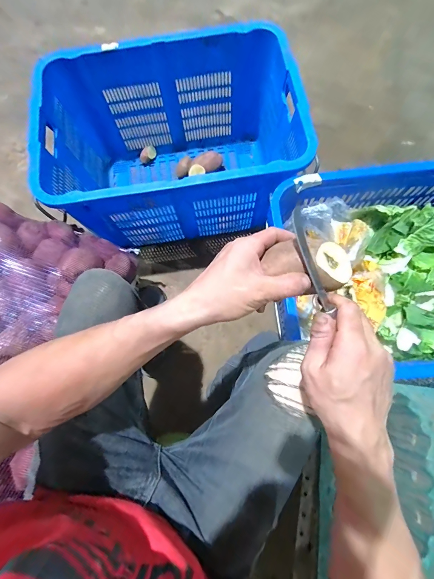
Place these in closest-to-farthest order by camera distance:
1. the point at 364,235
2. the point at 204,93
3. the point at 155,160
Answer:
the point at 364,235 < the point at 204,93 < the point at 155,160

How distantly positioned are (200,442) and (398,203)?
29.60 inches

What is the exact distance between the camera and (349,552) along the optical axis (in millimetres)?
260

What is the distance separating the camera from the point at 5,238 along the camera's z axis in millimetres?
585

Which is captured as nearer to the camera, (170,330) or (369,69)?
(170,330)

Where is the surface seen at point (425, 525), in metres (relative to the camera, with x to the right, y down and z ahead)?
(0.289, 0.327, 0.393)

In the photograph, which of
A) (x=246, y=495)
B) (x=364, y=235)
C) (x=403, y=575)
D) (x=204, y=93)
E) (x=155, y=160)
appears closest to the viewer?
(x=403, y=575)

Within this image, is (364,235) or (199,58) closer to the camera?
(364,235)

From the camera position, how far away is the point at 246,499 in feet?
1.252

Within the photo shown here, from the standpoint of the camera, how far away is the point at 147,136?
1.022 m

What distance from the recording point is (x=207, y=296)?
29.0cm

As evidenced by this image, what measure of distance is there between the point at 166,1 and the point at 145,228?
4.162ft

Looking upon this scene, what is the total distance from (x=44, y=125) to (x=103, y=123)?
0.742 ft

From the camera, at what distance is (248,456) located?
1.310ft

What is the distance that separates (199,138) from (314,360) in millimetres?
1014

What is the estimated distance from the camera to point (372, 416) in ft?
0.870

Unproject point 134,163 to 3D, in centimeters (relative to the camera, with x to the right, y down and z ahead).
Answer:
(-31.1, -47.2, 106.3)

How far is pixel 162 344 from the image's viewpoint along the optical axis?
307 mm

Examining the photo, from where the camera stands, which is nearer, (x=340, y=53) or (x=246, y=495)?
(x=246, y=495)

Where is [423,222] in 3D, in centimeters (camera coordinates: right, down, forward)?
(53.5, -17.3, 73.5)

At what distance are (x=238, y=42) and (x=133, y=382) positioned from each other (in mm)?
912

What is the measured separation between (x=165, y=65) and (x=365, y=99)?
877mm

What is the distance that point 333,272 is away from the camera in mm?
309
